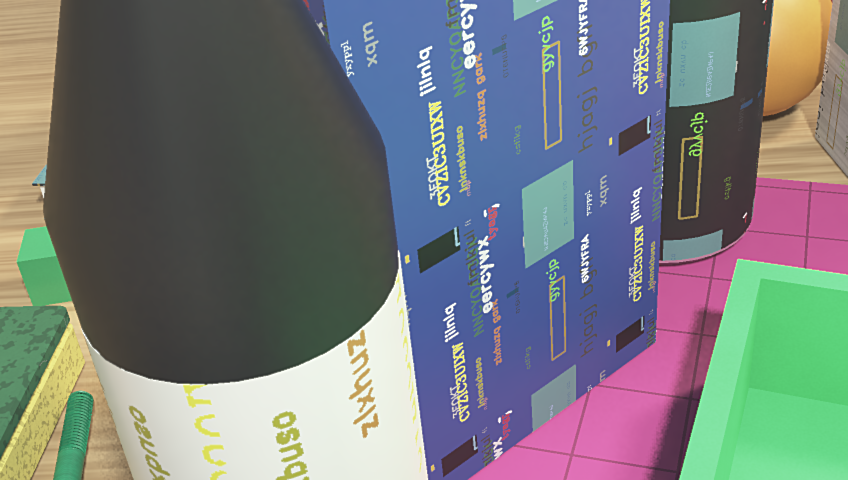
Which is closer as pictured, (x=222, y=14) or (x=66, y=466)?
(x=222, y=14)

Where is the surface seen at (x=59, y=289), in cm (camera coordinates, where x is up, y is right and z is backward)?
(-1.8, -12.9, -39.8)

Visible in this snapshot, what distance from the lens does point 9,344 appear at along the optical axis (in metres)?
0.344

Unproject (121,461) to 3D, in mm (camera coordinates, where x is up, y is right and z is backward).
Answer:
(-66, -90, -334)

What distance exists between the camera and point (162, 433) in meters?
0.196

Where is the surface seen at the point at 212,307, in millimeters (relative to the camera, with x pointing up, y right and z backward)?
(-11, -33, -176)

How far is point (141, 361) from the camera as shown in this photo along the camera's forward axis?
186mm

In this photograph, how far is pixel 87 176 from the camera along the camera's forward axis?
0.173 m

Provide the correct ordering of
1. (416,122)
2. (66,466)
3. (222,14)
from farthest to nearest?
(66,466), (416,122), (222,14)

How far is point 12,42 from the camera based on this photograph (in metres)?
0.592

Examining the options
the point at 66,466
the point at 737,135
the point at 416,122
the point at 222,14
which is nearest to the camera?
the point at 222,14

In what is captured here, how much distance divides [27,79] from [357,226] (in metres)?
0.420

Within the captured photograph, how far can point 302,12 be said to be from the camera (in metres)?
0.179

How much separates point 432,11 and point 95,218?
0.092 metres

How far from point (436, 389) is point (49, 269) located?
172mm

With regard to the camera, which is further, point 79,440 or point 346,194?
point 79,440

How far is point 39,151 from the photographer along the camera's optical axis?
19.42 inches

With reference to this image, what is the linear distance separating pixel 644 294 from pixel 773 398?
0.156ft

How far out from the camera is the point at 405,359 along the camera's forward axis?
0.214m

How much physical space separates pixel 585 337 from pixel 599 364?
0.051ft

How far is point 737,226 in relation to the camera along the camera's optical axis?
0.383 metres

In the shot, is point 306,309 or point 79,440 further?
point 79,440
